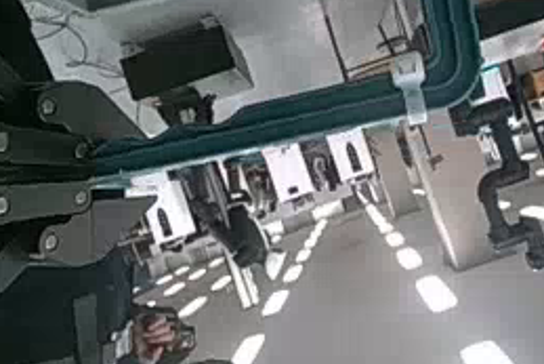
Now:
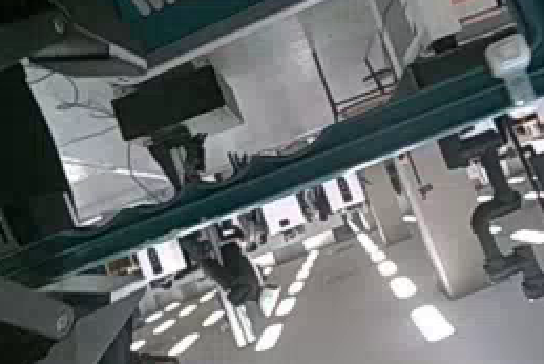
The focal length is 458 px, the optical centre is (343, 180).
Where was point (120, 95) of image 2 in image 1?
[129, 55]
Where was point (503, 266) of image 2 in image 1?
[507, 235]
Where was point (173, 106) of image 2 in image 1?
[181, 67]
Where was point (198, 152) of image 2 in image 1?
[207, 113]
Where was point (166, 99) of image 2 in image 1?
[176, 60]
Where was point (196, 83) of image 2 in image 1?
[205, 43]
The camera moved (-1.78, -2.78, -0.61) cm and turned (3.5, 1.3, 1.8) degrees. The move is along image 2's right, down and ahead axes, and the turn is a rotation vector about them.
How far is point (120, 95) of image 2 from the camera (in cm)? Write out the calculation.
In image 1: (129, 55)
Lens distortion: small
Without the rotation = (129, 55) rotated by (-3.5, -1.3, -1.8) degrees = (116, 90)
Disparity in y = 90 - 95 = -5 px, too small to triangulate
Depth by eye: about 245.7 cm
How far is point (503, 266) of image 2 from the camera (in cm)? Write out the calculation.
In image 1: (507, 235)
Lens distortion: small
Without the rotation = (507, 235) rotated by (-3.5, -1.3, -1.8) degrees = (499, 258)
Disparity in y = 258 - 266 = -8 px, too small to triangulate
Depth by eye: about 167.3 cm
